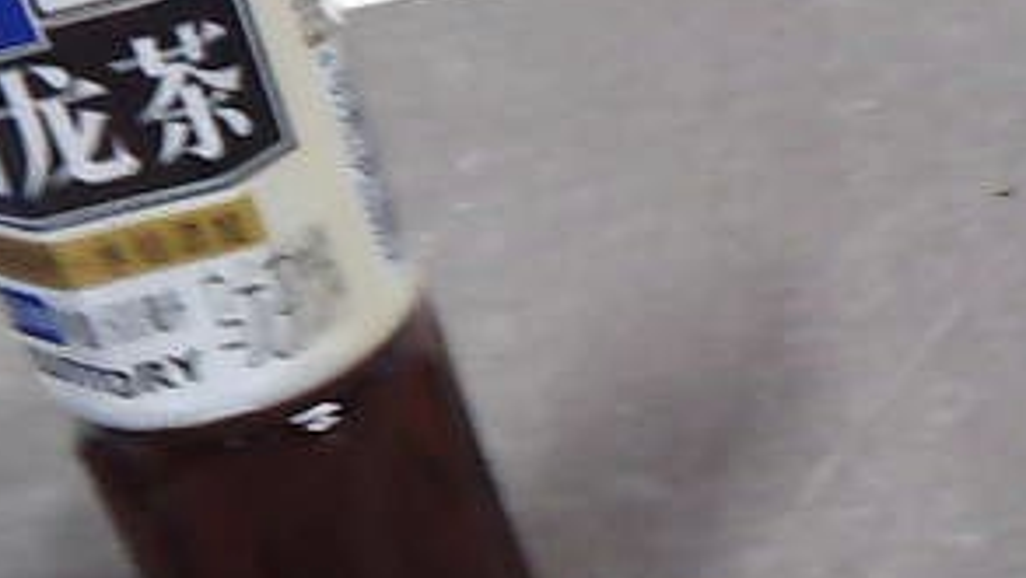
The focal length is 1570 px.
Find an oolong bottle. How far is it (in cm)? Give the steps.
Position in the image: (222, 253)
Opposite edges: (1, 308), (361, 127)
Apparent size = sqrt((361 - 1)^2 + (308 - 127)^2) = 403 px
True size ≈ 5.9 cm
Distance = focal length * true size / apparent size = 1570 * 5.9 / 403 = 23.0 cm
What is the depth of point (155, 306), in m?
0.229
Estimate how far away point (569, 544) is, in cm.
34.8
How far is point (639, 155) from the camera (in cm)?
51.2
